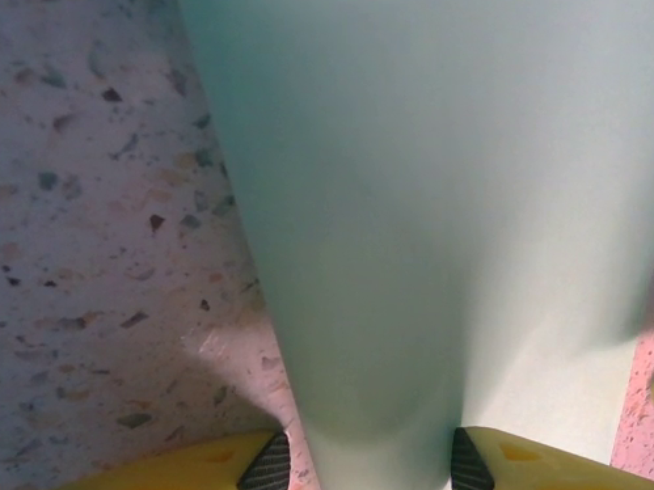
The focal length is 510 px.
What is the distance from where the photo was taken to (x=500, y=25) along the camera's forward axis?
7.2 cm

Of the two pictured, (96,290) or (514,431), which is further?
(514,431)

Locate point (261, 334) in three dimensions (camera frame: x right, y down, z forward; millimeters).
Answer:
(-10, 14, 79)

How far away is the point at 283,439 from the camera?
8.8cm

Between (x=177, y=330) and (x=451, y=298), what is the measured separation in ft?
0.155

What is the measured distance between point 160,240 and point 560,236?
0.074 meters

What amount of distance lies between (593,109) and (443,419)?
6.6 centimetres

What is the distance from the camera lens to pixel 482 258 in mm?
91

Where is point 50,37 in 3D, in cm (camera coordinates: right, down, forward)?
(-2.7, -2.1, 5.3)

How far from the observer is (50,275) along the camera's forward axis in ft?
0.205

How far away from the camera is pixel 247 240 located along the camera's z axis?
7.1 centimetres

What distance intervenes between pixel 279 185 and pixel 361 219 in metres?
0.014

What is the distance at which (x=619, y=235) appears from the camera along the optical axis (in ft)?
0.346

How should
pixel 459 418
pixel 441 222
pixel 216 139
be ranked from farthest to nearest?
pixel 459 418, pixel 441 222, pixel 216 139

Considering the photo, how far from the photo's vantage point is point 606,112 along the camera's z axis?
0.088 meters

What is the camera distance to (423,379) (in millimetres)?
96

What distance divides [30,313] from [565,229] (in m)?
0.090

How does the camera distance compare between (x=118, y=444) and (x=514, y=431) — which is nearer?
(x=118, y=444)

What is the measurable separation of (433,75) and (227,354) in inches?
2.00

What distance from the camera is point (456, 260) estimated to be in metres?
0.089

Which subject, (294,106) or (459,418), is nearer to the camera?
(294,106)

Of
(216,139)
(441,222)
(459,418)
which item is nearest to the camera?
(216,139)

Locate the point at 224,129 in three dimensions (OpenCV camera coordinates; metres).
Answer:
(-0.012, -0.014, 0.063)
